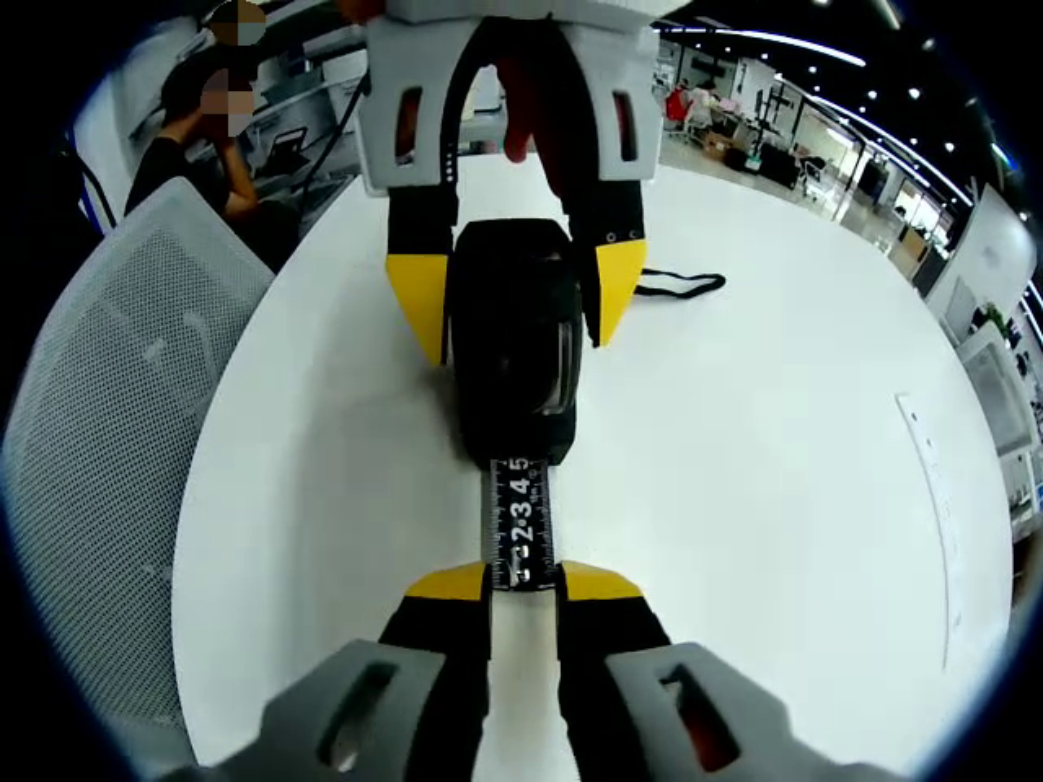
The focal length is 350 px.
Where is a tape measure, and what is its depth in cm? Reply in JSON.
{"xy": [519, 481], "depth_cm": 13.8}
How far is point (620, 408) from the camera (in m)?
0.174
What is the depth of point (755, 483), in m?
0.150
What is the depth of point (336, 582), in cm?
12.0
